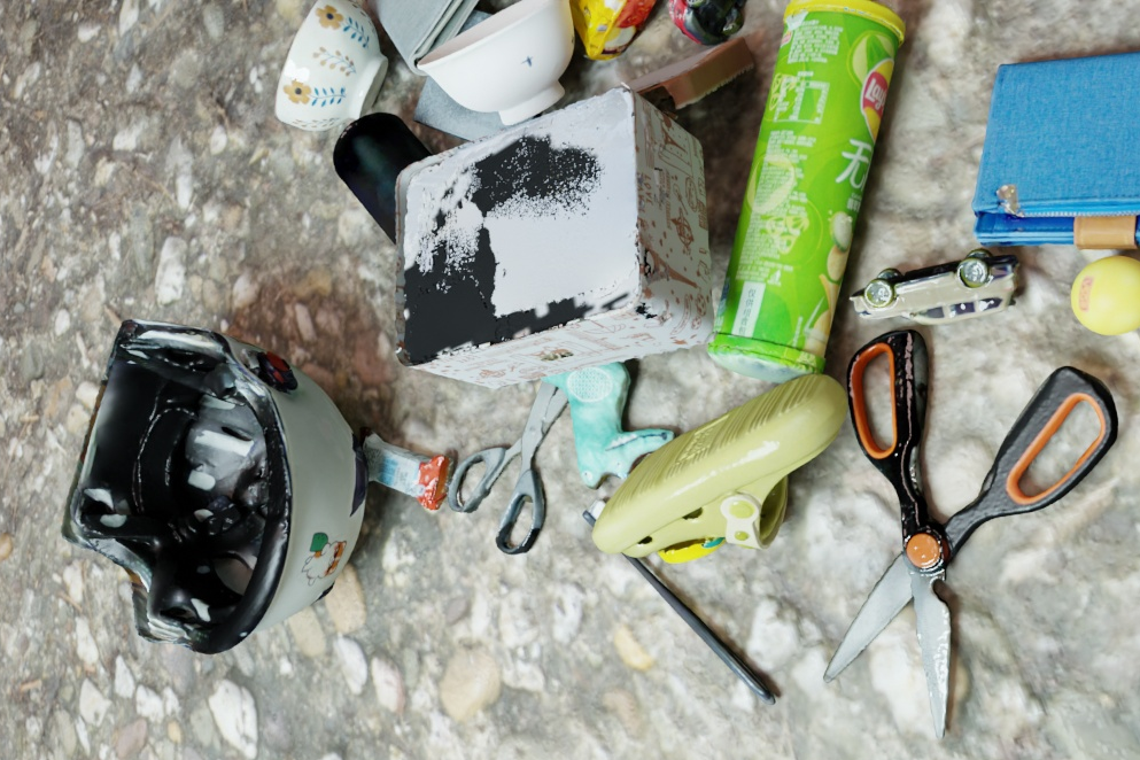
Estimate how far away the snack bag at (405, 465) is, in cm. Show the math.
Edges: (360, 447), (447, 476)
Real size across the line of sight ≈ 7.1 cm
Size in the image = sqrt((447 - 360)^2 + (476 - 447)^2) = 92 px
Focal length ≈ 1050 px
Depth = focal length * real size / size in the image = 1050 * 7.1 / 92 = 81.0 cm
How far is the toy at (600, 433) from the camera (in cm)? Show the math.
Edges: (584, 368), (626, 477)
Real size across the line of sight ≈ 7.8 cm
Size in the image = sqrt((626 - 584)^2 + (477 - 368)^2) = 117 px
Depth = focal length * real size / size in the image = 1050 * 7.8 / 117 = 70.0 cm
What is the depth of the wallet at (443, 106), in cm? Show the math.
Edges: (473, 9), (472, 140)
Real size across the line of sight ≈ 10.2 cm
Size in the image = sqrt((473 - 472)^2 + (140 - 9)^2) = 131 px
Depth = focal length * real size / size in the image = 1050 * 10.2 / 131 = 81.8 cm
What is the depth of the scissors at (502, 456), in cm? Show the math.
Edges: (560, 388), (455, 511)
Real size across the line of sight ≈ 11.6 cm
Size in the image = sqrt((560 - 455)^2 + (511 - 388)^2) = 162 px
Depth = focal length * real size / size in the image = 1050 * 11.6 / 162 = 75.2 cm
